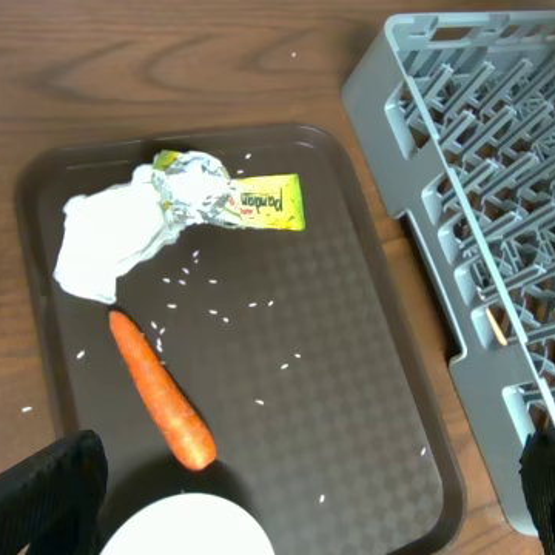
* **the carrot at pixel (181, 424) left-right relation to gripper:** Left.
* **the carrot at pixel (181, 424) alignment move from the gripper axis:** 9.9 centimeters left, 18.4 centimeters down.
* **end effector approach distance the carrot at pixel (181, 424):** 20.9 centimeters.
